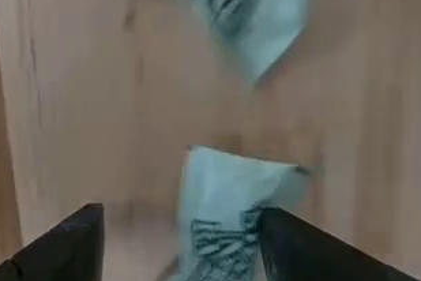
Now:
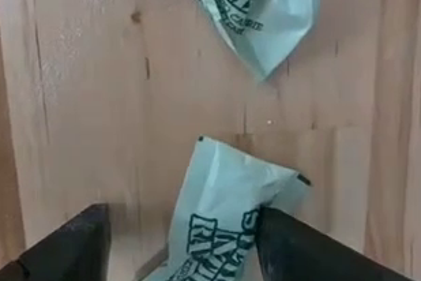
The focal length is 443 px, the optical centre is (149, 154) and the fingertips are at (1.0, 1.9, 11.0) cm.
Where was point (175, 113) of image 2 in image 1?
[170, 114]
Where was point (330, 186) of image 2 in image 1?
[321, 185]
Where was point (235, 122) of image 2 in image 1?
[228, 122]
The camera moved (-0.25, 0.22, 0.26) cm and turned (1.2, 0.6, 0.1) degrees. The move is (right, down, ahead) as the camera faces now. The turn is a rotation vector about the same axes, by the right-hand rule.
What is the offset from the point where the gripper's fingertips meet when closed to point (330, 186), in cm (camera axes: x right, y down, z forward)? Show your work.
Same point in image 1: (321, 185)
Lens distortion: small
With the camera's turn undone = (321, 185) rotated by (-1.2, -0.6, -0.1) degrees = (316, 194)
Shift in x = 316 - 330 = -14 px
Pixels from centre = 316 - 149 = 167 px
Depth = (focal length * move right - pixels from centre * move ahead) / shift = (443 * (-0.25) - 167 * 0.26) / (-14) = (-110.75 - 43.42) / (-14) = -154.17 / (-14) = 11.0 cm
Right of the camera = (x - centre x) * depth / focal length = (330 - 149) * 11.0 / 443 = 4.5 cm
Down from the camera = (y - centre y) * depth / focal length = (186 - 154) * 11.0 / 443 = 0.8 cm
Offset = (right, down, depth) - fingertips = (4.5, 0.8, 11.0) - (1.0, 1.9, 11.0) = (3.5, -1.1, 0.0) cm
Is that point where the fingertips would close? maybe
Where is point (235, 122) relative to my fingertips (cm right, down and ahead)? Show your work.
Same point in image 1: (228, 122)
Lens distortion: small
With the camera's turn undone = (228, 122) rotated by (-1.2, -0.6, -0.1) degrees = (223, 131)
Shift in x = 223 - 235 = -12 px
Pixels from centre = 223 - 149 = 74 px
Depth = (focal length * move right - pixels from centre * move ahead) / shift = (443 * (-0.25) - 74 * 0.26) / (-12) = (-110.75 - 19.24) / (-12) = -129.99 / (-12) = 10.8 cm
Right of the camera = (x - centre x) * depth / focal length = (235 - 149) * 10.8 / 443 = 2.1 cm
Down from the camera = (y - centre y) * depth / focal length = (122 - 154) * 10.8 / 443 = -0.8 cm
Offset = (right, down, depth) - fingertips = (2.1, -0.8, 10.8) - (1.0, 1.9, 11.0) = (1.1, -2.7, -0.2) cm
Is that point where the fingertips would close? no
